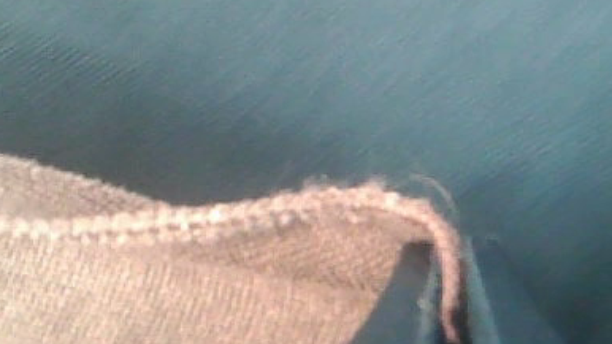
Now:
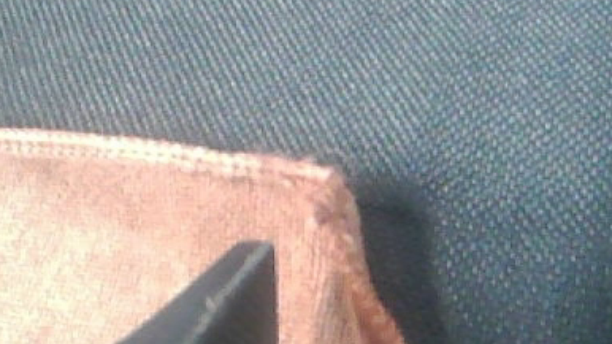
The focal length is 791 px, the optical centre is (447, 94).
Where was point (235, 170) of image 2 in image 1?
moved
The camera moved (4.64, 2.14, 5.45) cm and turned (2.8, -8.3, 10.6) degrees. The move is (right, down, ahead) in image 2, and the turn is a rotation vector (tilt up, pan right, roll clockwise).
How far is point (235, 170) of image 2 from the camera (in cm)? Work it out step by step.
Match in image 1: it moved, so can't triangulate
Depth ~ 15.0 cm
